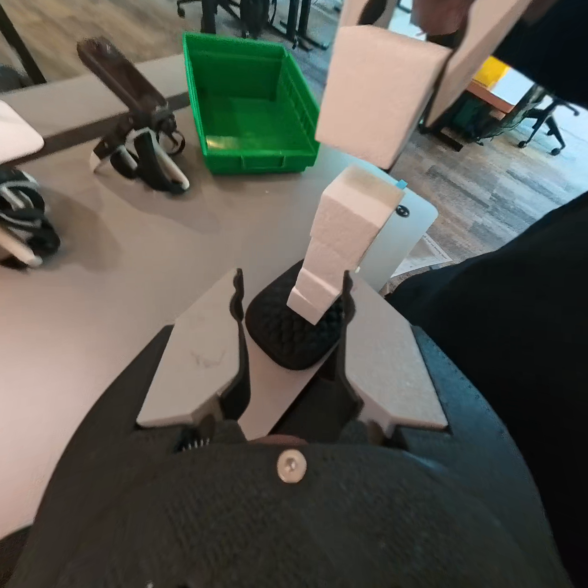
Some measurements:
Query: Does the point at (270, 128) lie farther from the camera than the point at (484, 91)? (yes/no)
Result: No.
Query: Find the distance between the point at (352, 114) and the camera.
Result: 135 millimeters.
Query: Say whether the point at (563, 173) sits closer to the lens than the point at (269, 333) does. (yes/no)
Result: No.
